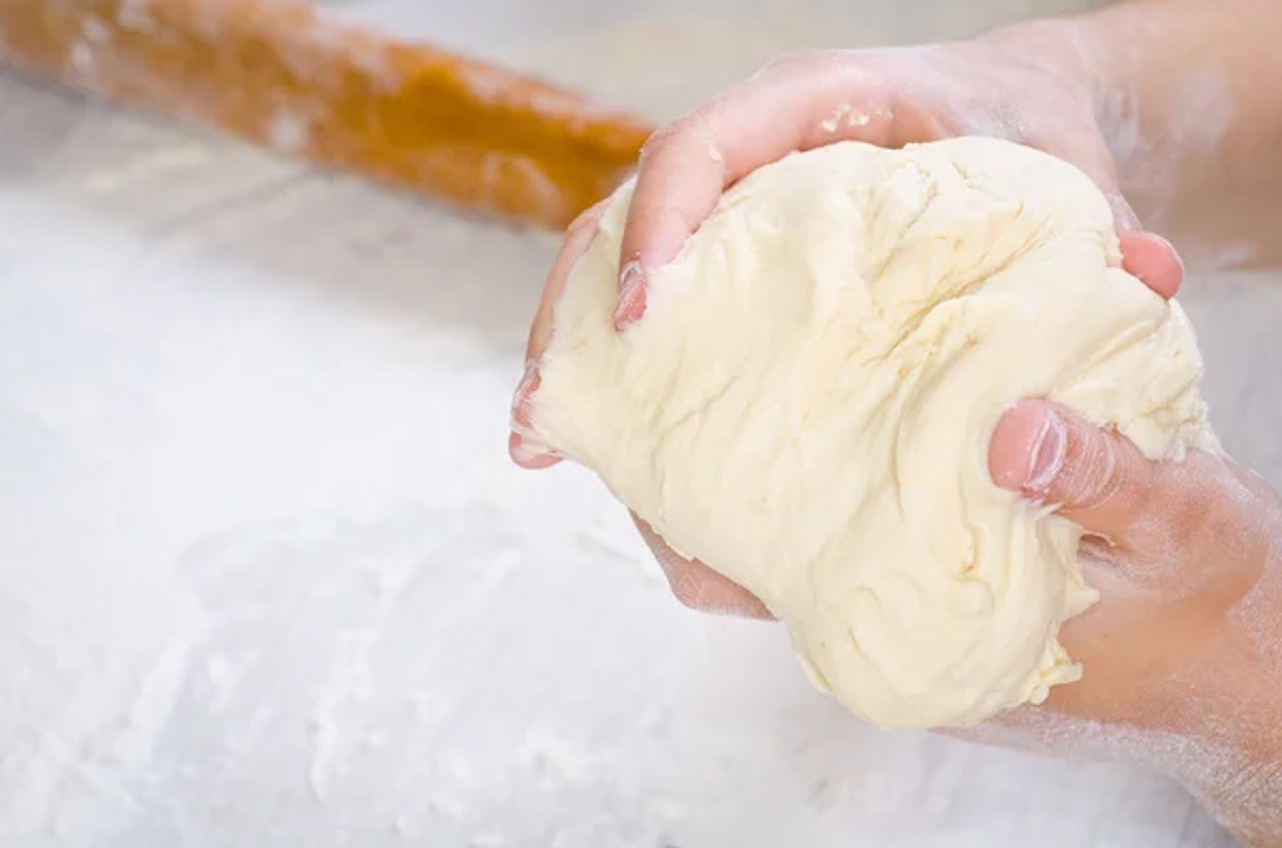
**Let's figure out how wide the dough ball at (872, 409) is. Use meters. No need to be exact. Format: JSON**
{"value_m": 0.17}

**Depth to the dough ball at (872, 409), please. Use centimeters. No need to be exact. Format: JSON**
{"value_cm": 49}

